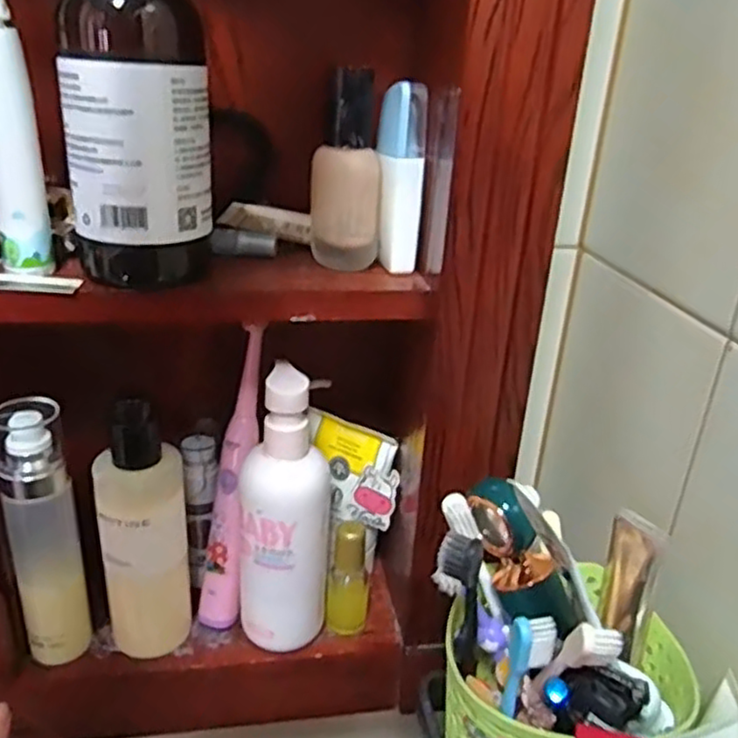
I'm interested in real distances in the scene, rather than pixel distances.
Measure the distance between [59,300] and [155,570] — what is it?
18.1cm

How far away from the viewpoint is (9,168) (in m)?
0.346

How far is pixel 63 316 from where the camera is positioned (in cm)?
36.3

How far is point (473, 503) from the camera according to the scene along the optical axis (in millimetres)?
360

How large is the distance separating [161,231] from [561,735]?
0.297m

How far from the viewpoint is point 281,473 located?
417 mm

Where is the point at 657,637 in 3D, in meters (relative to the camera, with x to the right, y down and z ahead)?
(0.156, 0.146, 0.380)

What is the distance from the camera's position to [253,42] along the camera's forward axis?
16.08 inches

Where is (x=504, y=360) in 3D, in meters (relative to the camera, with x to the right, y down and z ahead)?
(0.076, -0.005, 0.394)

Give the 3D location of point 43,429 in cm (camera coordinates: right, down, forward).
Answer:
(-18.4, 3.4, 39.7)

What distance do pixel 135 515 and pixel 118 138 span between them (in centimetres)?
21.3

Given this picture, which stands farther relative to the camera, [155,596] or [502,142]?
[155,596]

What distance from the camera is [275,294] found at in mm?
381

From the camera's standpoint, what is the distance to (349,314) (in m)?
0.387

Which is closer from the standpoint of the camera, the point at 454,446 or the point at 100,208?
the point at 100,208

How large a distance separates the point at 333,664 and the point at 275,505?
13.4 centimetres

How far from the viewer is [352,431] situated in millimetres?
495

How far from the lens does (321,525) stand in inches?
17.21

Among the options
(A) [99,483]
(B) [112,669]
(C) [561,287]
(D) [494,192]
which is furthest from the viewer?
(C) [561,287]

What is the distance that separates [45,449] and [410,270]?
0.232 meters

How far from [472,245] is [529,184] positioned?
41mm

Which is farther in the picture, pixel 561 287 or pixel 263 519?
pixel 561 287

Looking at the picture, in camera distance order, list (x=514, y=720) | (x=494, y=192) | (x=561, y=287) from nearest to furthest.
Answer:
(x=514, y=720)
(x=494, y=192)
(x=561, y=287)
